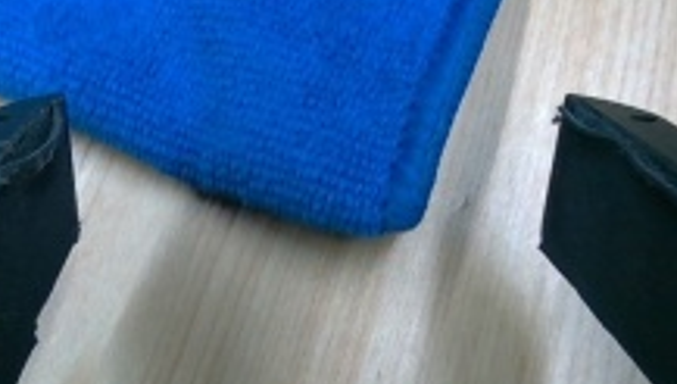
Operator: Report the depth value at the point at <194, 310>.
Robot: 11.1 cm
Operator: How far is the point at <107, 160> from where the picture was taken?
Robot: 11.2 cm
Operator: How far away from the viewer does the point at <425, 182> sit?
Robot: 11.5 cm
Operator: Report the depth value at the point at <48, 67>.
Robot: 10.5 cm
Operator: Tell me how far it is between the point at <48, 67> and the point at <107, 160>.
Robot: 1.8 cm
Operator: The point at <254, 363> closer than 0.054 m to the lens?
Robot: no
